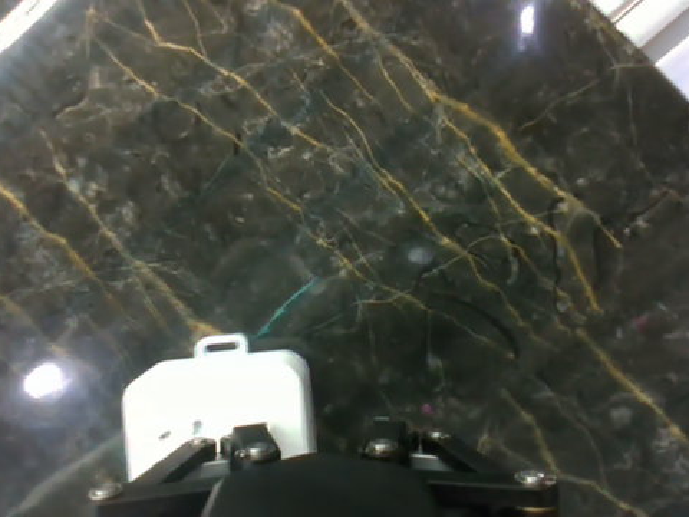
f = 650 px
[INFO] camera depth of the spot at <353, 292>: 28.2 cm
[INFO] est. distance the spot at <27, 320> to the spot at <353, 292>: 14.8 cm
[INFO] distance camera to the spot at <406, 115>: 27.7 cm
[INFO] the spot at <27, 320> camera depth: 29.2 cm
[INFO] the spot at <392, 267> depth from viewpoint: 28.1 cm
